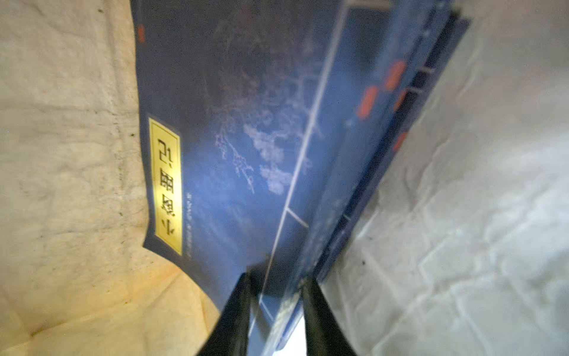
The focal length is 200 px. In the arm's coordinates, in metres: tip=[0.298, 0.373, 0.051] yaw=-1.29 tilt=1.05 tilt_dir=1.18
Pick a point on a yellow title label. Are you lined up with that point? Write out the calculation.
Yellow title label: at (166, 184)
Going straight down, the gripper lands at: (279, 287)
Error right in the picture ≈ -0.060 m
Error up in the picture ≈ 0.047 m
Picture right, in the arm's axes = (cos(yaw), sin(yaw)) = (cos(-1.29), sin(-1.29)) = (0.277, -0.961)
Picture up, in the arm's axes = (-sin(yaw), cos(yaw)) = (0.961, 0.277)
Move = error right · picture right + error up · picture up = -0.060 · (0.277, -0.961) + 0.047 · (0.961, 0.277) = (0.029, 0.071) m
New position = tip + move = (0.298, 0.373) + (0.029, 0.071) = (0.327, 0.444) m
Distance to move = √(0.029² + 0.071²) = 0.077 m
Lined up (within 0.02 m)? 0.077 ≥ 0.02, so no
